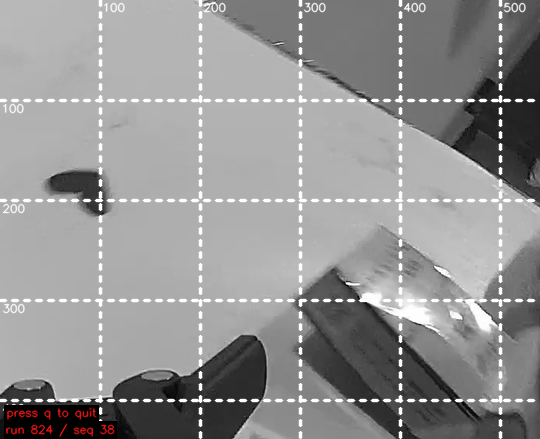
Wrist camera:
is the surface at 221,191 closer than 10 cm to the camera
No
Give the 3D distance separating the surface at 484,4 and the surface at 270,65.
58.7 cm
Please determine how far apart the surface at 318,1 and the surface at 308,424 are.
83.0 cm
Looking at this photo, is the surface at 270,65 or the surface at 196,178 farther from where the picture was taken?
The surface at 270,65
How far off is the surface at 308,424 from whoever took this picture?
18.7 cm
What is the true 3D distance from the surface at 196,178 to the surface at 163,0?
20.1 cm
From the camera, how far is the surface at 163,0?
40.2 cm
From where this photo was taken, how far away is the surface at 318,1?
90.1 cm
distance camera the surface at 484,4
82.9 cm
